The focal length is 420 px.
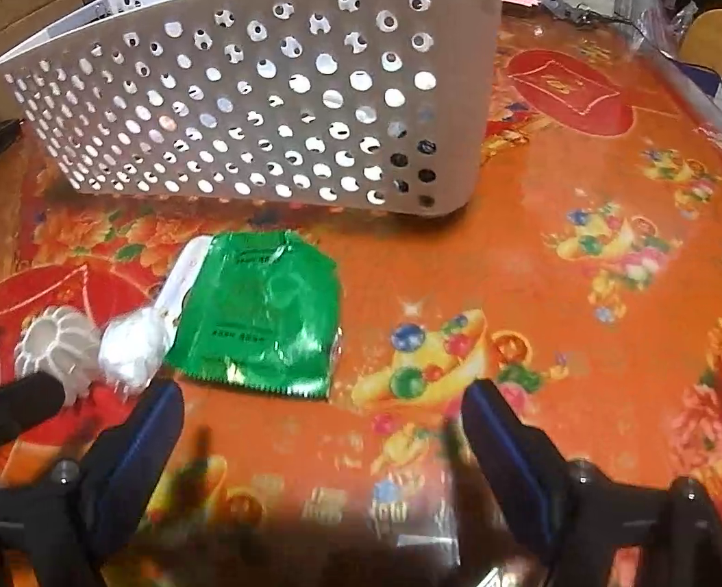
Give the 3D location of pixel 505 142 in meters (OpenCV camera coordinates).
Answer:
(0.094, -0.094, 0.246)

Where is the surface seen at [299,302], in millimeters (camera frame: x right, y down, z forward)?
(-23, 4, 160)

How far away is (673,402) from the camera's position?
135mm

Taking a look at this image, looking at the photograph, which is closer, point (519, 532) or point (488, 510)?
point (519, 532)

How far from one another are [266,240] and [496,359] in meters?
0.11

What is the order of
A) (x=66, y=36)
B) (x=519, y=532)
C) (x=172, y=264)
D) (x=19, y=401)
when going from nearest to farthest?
(x=519, y=532)
(x=19, y=401)
(x=66, y=36)
(x=172, y=264)

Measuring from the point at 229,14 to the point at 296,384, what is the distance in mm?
135

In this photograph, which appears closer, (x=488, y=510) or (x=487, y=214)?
(x=488, y=510)

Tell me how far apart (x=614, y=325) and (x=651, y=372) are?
0.03 m

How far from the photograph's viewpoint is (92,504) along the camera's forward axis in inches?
2.42

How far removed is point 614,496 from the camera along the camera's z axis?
0.07 m

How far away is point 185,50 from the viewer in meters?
0.13

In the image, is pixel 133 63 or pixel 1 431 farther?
pixel 133 63

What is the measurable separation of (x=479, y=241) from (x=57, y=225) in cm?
27.5

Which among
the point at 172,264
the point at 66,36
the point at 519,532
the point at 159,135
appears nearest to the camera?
the point at 519,532

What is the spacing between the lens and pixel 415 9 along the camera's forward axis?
0.11 metres

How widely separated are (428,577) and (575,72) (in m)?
0.41

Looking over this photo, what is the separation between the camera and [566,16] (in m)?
0.43

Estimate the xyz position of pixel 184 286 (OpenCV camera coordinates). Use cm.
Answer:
(-8.0, -0.3, 17.9)

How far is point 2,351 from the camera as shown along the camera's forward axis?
0.17m

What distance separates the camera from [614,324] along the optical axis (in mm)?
161

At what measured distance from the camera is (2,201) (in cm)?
27.6

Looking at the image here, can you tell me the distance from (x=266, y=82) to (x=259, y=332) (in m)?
0.10
